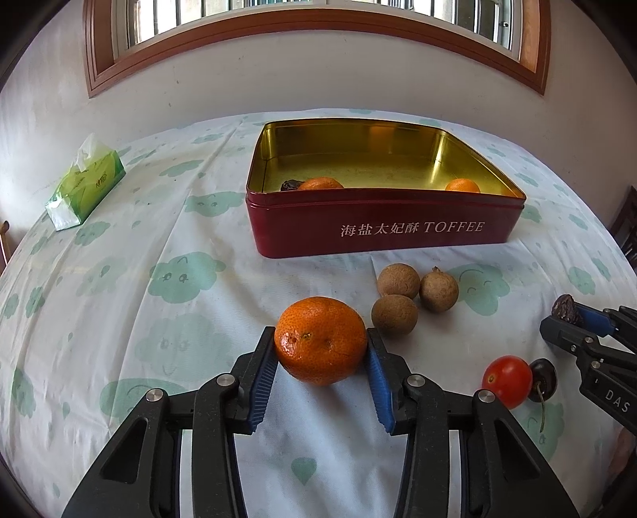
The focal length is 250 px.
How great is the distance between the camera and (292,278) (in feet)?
0.52

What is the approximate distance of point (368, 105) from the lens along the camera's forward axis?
545 millimetres

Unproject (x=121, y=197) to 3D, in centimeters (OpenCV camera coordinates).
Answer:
(-27.6, -10.0, 24.5)

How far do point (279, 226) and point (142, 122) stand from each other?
2.523ft

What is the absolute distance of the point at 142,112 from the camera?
1.583 ft

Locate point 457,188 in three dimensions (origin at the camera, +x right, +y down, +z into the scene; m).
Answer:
(0.127, -0.075, 0.193)

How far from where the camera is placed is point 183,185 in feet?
0.81

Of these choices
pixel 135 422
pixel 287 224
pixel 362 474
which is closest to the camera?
pixel 135 422

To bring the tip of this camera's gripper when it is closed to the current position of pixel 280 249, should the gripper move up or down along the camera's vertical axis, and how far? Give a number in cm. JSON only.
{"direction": "up", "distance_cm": 4.9}

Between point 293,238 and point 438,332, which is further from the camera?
point 293,238

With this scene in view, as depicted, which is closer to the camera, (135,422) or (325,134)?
(135,422)

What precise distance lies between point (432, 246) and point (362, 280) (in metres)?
0.07

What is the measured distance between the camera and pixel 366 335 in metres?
0.10

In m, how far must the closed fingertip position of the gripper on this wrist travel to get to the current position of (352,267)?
0.05

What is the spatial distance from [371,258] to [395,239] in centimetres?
2.2

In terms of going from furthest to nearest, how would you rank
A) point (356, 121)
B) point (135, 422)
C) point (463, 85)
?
point (463, 85), point (356, 121), point (135, 422)

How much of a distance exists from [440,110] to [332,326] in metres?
0.74

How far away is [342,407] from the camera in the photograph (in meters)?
0.10

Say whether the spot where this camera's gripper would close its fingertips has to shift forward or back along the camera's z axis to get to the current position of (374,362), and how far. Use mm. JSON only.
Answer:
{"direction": "back", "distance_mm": 43}

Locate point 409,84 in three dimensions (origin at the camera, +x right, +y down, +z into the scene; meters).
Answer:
(0.241, -0.503, 0.493)

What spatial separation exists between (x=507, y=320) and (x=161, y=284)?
0.25 metres

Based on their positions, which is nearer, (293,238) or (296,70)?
(293,238)

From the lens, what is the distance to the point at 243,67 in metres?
0.45

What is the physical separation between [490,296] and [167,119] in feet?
2.72

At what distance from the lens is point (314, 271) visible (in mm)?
161

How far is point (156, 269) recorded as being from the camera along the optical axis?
6.33 inches

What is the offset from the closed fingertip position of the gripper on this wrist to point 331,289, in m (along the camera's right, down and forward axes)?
(0.007, -0.023, 0.022)
